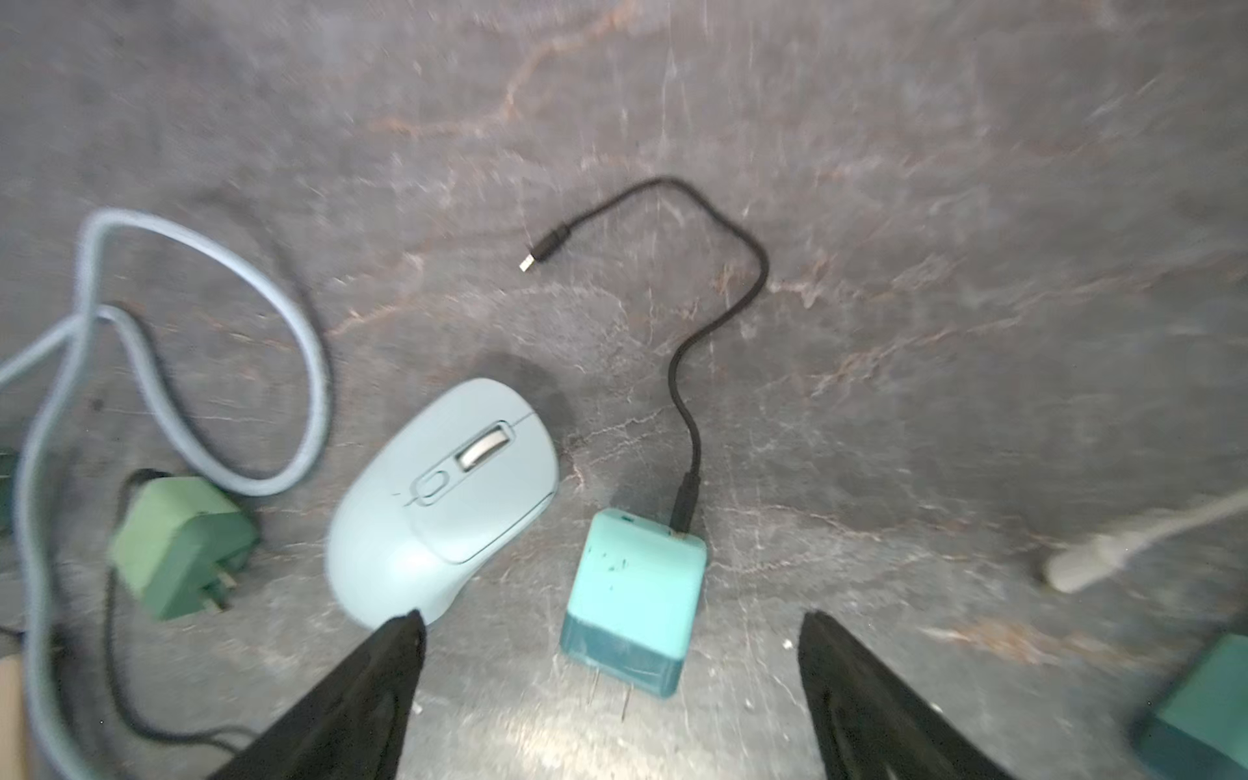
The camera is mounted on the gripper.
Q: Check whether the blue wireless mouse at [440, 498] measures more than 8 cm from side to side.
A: No.
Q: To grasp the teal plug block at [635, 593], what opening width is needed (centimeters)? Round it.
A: Maybe 4 cm.
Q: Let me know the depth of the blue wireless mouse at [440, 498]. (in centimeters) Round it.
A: About 15 cm.
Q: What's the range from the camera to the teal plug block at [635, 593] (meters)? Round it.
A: It's about 0.14 m away.
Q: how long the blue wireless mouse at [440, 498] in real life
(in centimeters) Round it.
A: close to 10 cm
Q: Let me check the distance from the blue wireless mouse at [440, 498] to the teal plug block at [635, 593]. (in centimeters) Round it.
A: The distance is about 7 cm.
